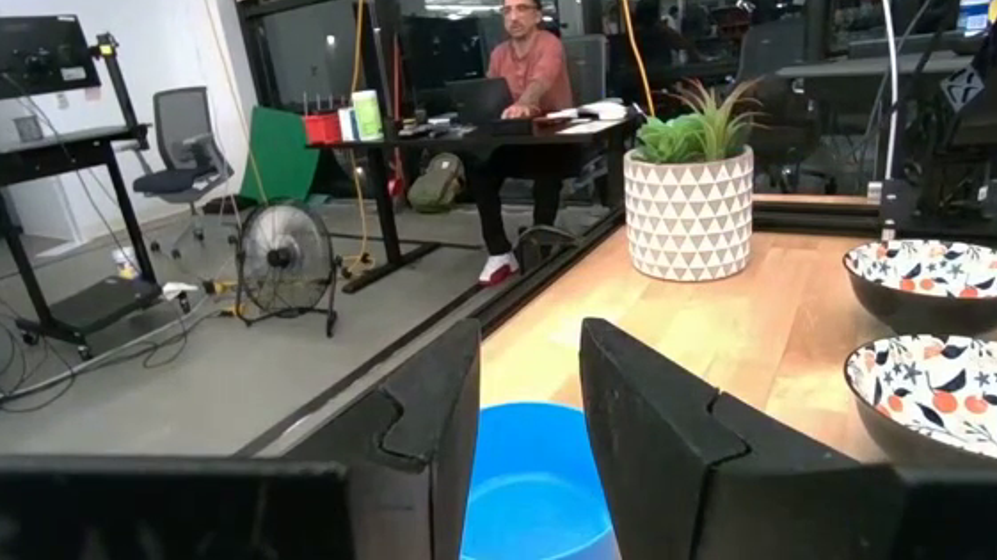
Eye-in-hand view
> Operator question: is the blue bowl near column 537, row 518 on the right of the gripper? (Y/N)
Y
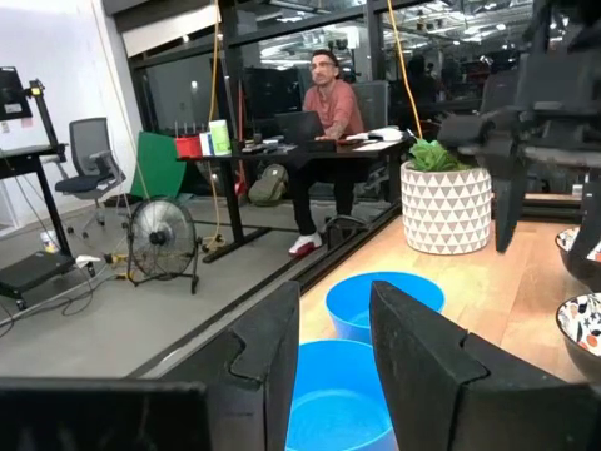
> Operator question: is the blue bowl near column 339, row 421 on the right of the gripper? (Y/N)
Y
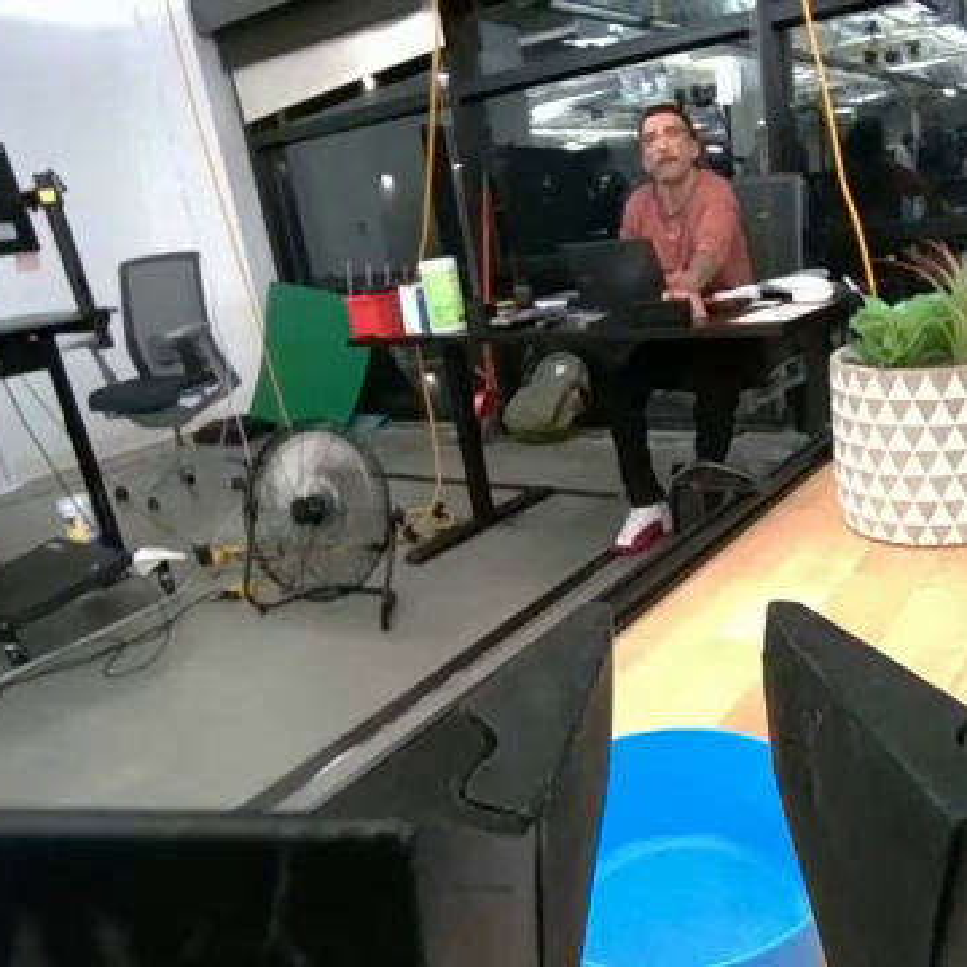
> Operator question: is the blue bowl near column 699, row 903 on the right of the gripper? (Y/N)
Y
